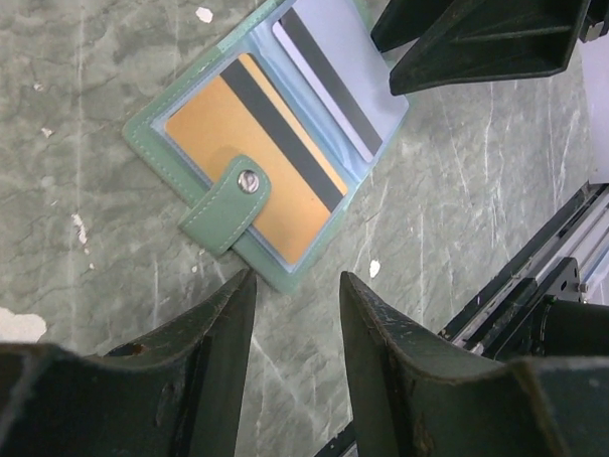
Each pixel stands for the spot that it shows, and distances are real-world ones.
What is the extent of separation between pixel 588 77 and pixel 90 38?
22.95 inches

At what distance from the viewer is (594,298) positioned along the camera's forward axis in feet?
1.556

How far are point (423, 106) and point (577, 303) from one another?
0.778 feet

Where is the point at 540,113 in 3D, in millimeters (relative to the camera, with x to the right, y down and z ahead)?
(234, -114, 390)

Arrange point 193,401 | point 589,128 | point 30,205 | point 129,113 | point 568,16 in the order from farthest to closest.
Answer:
point 589,128
point 568,16
point 129,113
point 30,205
point 193,401

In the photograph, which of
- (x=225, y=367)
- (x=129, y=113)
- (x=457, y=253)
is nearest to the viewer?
(x=225, y=367)

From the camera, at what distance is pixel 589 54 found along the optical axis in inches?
19.42

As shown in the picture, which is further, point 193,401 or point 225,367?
point 225,367

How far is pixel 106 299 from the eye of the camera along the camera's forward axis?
147mm

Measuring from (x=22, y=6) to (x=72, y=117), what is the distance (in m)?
0.038

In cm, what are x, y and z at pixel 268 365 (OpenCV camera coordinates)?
(-1.8, 6.7, 19.0)

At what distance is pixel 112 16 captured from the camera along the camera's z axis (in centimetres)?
14.9

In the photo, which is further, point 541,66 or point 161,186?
point 541,66

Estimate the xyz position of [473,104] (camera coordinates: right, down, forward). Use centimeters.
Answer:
(13.3, -9.8, 31.1)

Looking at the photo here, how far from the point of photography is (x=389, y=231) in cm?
24.7

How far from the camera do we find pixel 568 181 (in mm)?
438

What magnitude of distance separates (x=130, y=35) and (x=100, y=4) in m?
0.014

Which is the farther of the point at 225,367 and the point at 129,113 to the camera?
the point at 129,113

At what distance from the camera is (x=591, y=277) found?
0.470 meters

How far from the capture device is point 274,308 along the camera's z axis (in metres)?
0.193

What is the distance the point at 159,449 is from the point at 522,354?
363 millimetres

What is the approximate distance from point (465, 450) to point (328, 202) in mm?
166

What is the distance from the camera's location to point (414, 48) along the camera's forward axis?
194mm
